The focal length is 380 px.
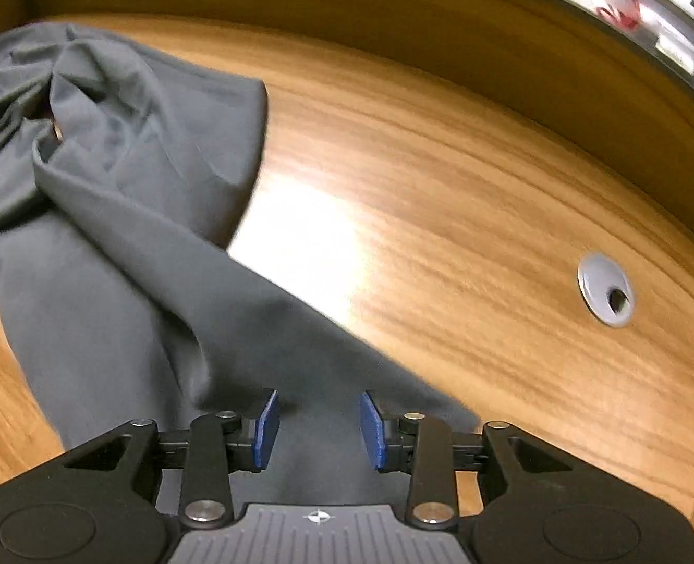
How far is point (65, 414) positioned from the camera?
0.643 feet

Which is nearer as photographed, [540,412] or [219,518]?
[219,518]

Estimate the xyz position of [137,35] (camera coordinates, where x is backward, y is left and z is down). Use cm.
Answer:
(-39.5, 26.9, -33.7)

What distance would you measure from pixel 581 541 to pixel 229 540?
54mm

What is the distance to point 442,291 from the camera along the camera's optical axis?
0.268 m

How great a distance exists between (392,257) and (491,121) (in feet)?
0.623

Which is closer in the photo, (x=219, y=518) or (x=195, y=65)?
(x=219, y=518)

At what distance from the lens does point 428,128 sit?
12.91 inches

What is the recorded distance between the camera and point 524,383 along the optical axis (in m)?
0.244

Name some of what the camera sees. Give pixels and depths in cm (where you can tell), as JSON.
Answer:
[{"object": "wooden desk", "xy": [484, 171], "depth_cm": 31.2}, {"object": "raised wooden panel", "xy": [380, 20]}, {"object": "grey round cable grommet", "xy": [607, 291]}]

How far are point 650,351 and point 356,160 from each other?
298 mm

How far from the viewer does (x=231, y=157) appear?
292mm

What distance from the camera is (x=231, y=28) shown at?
392mm

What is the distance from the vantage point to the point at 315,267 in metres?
0.267

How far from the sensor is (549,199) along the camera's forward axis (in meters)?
0.308

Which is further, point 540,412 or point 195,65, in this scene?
point 195,65

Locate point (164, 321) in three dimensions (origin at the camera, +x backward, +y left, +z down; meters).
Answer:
(-0.227, 0.113, 0.024)

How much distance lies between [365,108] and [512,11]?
0.173m
